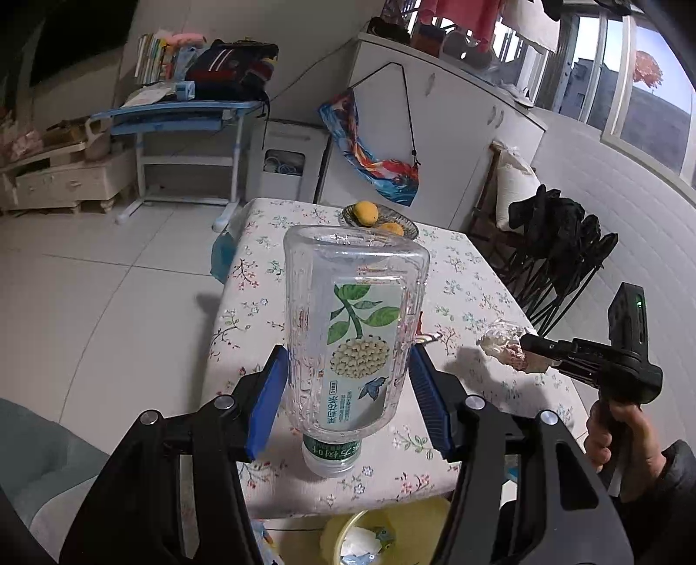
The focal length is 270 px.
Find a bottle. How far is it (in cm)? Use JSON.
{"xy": [356, 283], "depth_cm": 9.0}
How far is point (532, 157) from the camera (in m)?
1.218
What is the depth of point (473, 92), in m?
0.980
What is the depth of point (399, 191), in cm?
126.1
